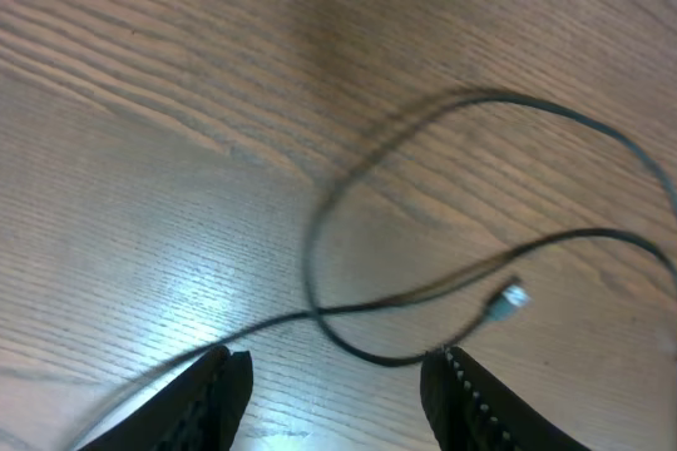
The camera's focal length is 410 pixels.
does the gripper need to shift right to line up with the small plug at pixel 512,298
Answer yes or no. Yes.
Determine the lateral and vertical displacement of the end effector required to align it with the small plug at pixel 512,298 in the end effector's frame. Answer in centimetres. Right: 13.7cm, down: 11.9cm.
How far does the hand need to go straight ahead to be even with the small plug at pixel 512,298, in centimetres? Approx. 19.0cm.
